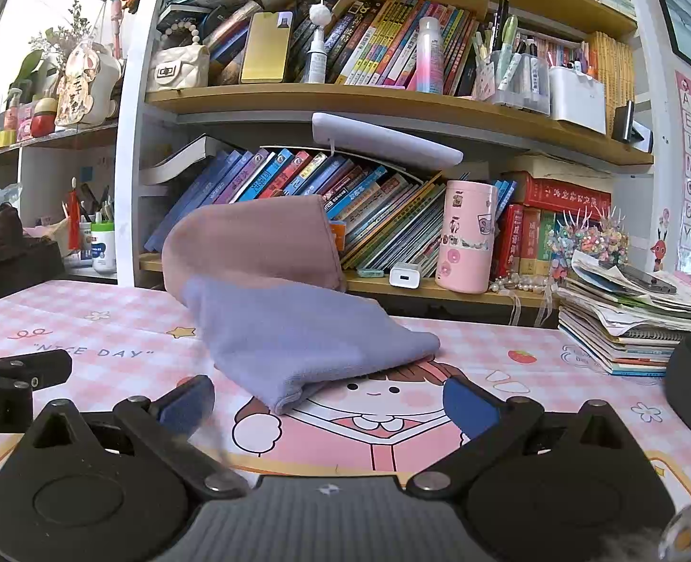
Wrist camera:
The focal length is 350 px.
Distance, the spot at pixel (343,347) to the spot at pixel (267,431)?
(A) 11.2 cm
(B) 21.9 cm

(A)

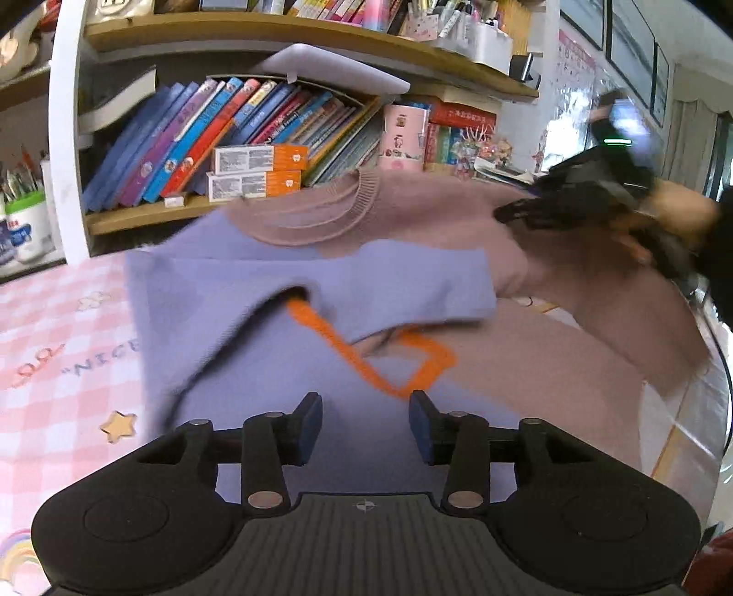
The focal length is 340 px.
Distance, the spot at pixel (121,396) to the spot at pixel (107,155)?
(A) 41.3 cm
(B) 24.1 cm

(A)

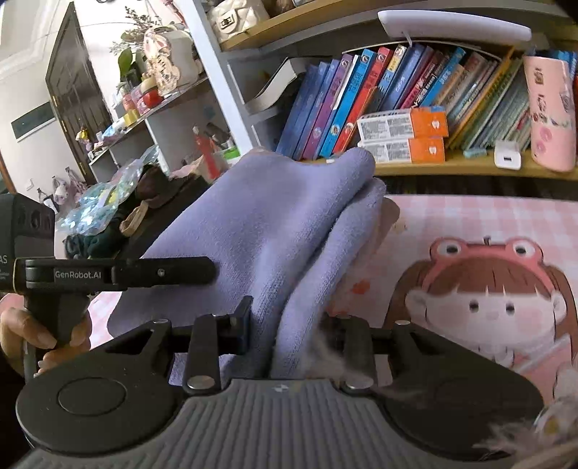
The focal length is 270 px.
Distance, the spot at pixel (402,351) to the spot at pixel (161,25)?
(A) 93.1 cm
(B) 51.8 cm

(A)

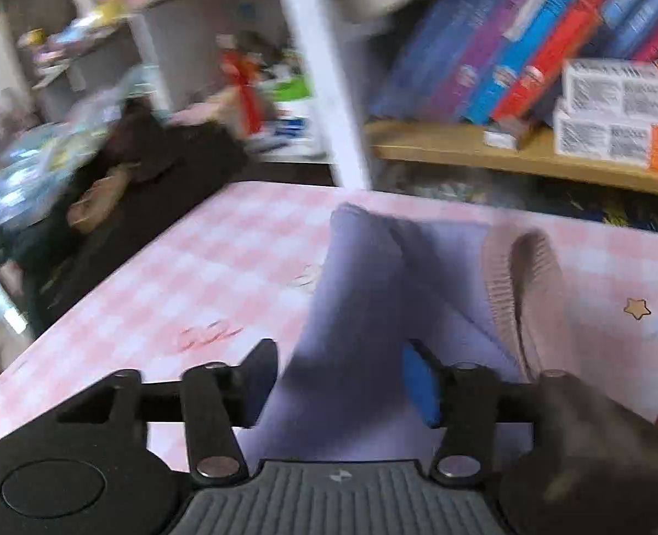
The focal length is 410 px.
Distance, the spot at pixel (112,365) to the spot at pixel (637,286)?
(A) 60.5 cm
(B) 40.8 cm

(B)

